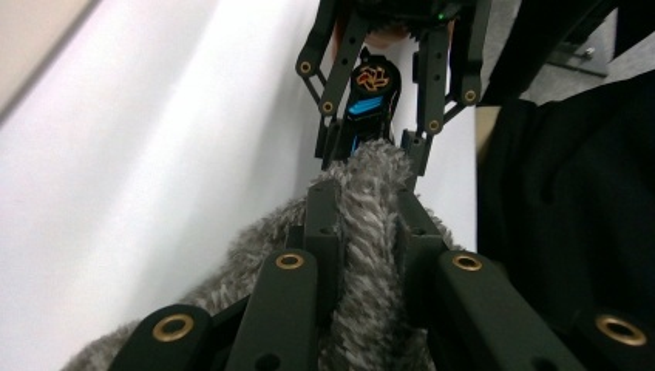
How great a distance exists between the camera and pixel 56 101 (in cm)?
22.6

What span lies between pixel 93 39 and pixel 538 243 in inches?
15.13

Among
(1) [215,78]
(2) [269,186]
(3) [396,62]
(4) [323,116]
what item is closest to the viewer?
(4) [323,116]

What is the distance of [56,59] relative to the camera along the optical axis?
238 mm

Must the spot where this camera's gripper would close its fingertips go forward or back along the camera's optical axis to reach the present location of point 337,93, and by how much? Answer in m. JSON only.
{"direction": "forward", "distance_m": 0.056}

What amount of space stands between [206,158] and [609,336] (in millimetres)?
215

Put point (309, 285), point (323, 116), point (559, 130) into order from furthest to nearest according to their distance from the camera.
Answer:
point (559, 130) > point (323, 116) > point (309, 285)

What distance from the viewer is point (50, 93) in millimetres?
227

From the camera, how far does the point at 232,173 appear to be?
22.0cm

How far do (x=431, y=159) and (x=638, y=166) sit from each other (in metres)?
0.18

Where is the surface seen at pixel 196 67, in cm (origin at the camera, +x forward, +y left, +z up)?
(24.8, 9.7, 8.8)

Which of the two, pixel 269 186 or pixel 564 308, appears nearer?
pixel 269 186

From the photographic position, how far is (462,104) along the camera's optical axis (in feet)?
0.56

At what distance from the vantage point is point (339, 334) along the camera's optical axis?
7.3cm

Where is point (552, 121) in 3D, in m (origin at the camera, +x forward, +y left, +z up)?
(0.347, -0.234, 0.067)

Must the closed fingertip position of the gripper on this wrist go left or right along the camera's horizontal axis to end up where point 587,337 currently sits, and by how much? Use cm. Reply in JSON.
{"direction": "right", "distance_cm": 3.1}

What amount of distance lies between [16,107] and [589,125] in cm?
47.8

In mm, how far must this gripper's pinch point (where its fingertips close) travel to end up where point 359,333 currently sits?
48

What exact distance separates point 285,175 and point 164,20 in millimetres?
162

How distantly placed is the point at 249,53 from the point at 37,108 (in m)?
0.15

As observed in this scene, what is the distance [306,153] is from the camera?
0.23 meters

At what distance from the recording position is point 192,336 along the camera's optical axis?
0.06 m

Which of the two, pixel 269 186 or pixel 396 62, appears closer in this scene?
pixel 269 186

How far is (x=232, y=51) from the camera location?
10.10 inches

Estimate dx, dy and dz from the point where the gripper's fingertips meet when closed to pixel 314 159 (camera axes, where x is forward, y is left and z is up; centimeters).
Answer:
(11.6, 1.9, 2.5)

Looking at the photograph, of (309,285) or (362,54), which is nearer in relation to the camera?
(309,285)

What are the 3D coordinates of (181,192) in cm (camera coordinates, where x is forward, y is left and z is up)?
(21.2, 9.2, -0.4)
